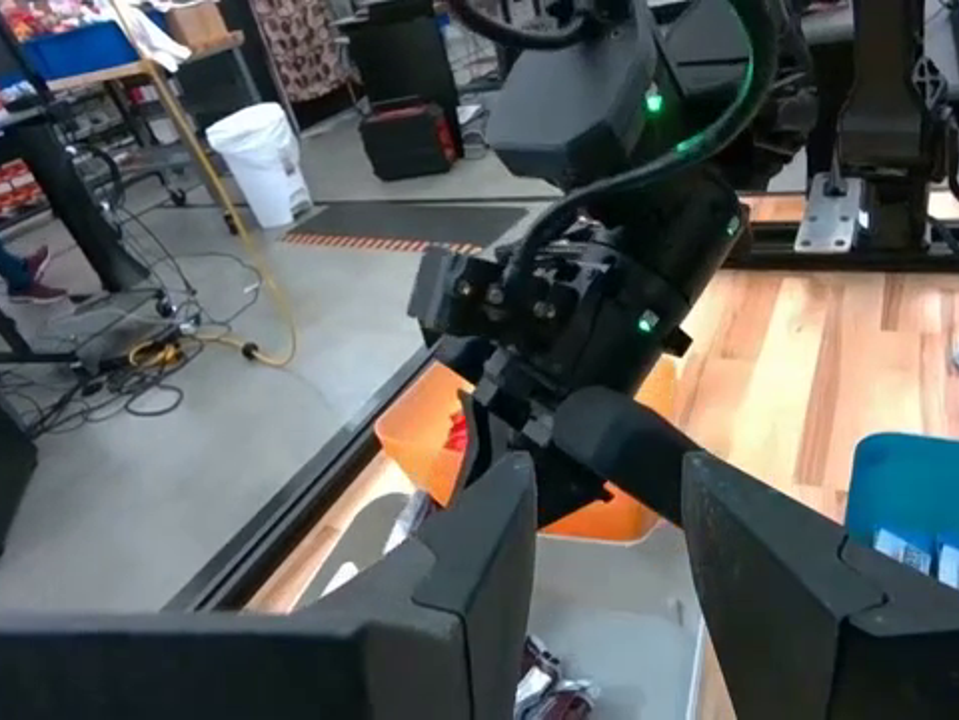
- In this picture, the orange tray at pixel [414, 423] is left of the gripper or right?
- Left.
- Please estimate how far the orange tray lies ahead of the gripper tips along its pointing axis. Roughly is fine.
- 338 mm.
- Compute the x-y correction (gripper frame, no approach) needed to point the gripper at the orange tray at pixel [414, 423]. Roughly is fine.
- Left: 112 mm and down: 147 mm.
